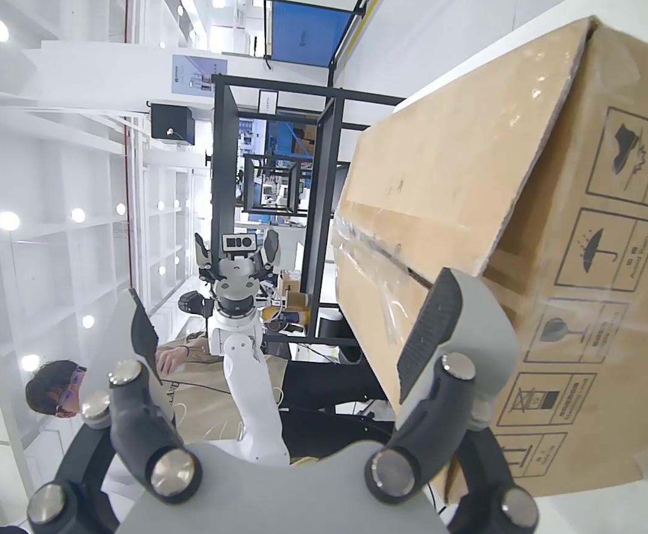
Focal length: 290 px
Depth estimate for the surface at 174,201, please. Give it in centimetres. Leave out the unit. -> 555.1
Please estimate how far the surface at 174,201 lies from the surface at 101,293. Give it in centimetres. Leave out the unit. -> 216.3
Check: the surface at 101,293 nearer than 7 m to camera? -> Yep
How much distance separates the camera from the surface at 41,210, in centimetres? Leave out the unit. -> 326.0
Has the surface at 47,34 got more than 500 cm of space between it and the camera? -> Nope
